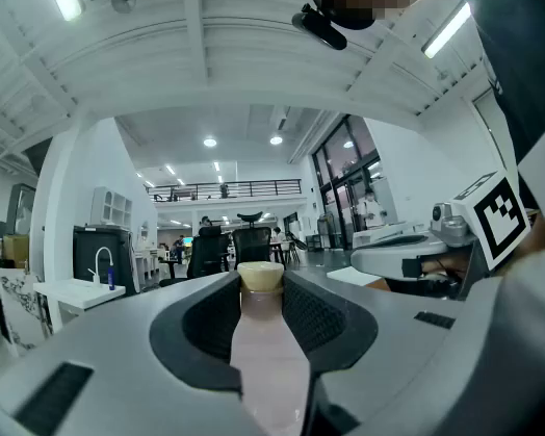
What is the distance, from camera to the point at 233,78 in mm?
1263

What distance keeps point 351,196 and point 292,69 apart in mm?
4731

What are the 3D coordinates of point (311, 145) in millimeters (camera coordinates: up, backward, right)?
(3140, -6326, 1748)

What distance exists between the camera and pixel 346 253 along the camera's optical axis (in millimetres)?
5283

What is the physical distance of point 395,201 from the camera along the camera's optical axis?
3.286 metres

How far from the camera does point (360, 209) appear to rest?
16.106ft

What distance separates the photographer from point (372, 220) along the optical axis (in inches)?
117.38

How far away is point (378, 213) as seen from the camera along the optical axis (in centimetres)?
294.0

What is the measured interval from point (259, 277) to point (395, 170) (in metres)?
4.360

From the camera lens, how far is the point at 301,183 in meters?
7.633

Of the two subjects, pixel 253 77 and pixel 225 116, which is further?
pixel 225 116

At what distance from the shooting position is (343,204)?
18.677ft

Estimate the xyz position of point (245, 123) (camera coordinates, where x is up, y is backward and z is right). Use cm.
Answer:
(372.6, -544.5, -101.1)

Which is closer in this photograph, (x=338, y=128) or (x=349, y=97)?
(x=349, y=97)

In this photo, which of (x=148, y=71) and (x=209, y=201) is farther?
(x=209, y=201)

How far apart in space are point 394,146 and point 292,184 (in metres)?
5.001

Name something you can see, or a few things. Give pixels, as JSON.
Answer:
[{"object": "white table", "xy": [81, 292]}, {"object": "small blue container", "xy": [110, 279]}]

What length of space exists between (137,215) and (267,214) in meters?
5.472
